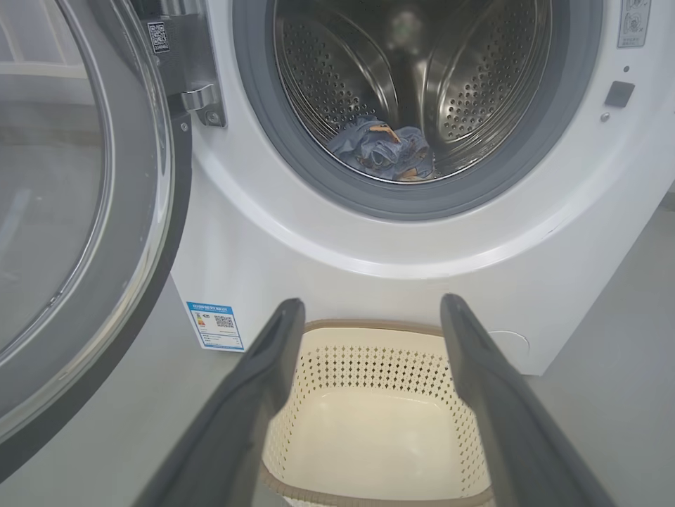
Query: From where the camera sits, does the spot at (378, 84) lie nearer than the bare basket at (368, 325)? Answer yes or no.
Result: no
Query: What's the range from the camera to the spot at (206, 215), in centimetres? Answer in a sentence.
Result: The spot at (206, 215) lies at roughly 38.7 centimetres from the camera.
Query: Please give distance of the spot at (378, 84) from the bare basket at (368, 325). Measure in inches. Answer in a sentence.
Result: Taking depth into account, the spot at (378, 84) and the bare basket at (368, 325) are 16.0 inches apart.
